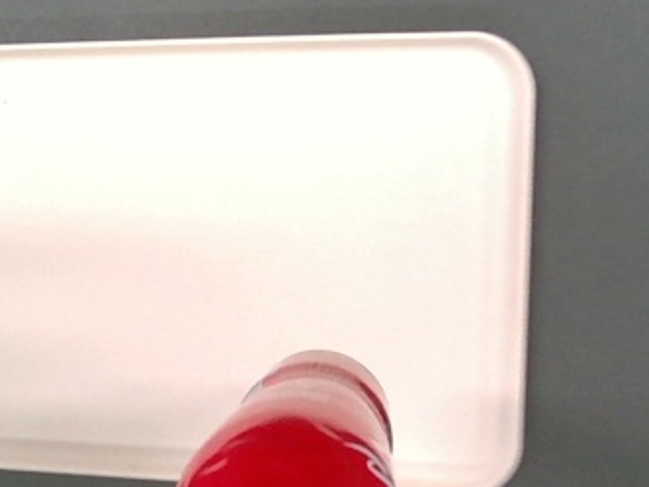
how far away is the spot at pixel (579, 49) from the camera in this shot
The depth is 425 millimetres.
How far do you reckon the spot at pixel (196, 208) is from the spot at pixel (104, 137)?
Just about 71 millimetres.
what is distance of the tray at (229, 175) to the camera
450 millimetres, roughly.
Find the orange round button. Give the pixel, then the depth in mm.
I'd need a view that shows the orange round button, and this one doesn't.
